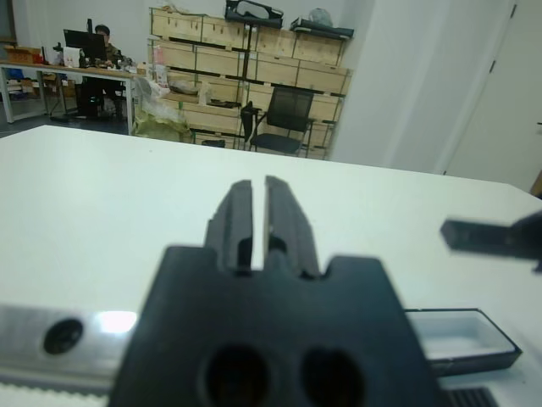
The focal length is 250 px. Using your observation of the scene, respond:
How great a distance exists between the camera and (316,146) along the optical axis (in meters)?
2.82

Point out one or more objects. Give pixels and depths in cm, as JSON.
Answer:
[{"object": "dark chair", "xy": [288, 114], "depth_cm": 235.9}]

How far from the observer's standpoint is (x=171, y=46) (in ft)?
8.45

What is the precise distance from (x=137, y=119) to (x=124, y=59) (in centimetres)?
129.2

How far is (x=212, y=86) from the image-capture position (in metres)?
2.69

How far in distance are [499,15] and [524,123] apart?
3.571 feet

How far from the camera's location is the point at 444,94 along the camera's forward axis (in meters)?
2.36

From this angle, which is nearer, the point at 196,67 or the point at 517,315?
the point at 517,315

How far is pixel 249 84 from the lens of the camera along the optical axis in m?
2.58

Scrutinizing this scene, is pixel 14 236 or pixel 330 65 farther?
pixel 330 65

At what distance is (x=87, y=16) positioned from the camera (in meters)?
3.04

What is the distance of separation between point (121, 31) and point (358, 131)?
313.0cm

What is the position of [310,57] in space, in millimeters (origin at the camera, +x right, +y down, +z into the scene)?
(583, -1588, 2686)

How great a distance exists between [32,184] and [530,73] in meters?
3.01

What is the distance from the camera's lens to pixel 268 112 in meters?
2.38

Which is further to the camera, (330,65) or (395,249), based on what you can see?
(330,65)

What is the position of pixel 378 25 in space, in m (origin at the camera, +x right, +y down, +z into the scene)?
(1.104, -1.609, 2.226)

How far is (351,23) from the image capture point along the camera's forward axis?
2.55 m
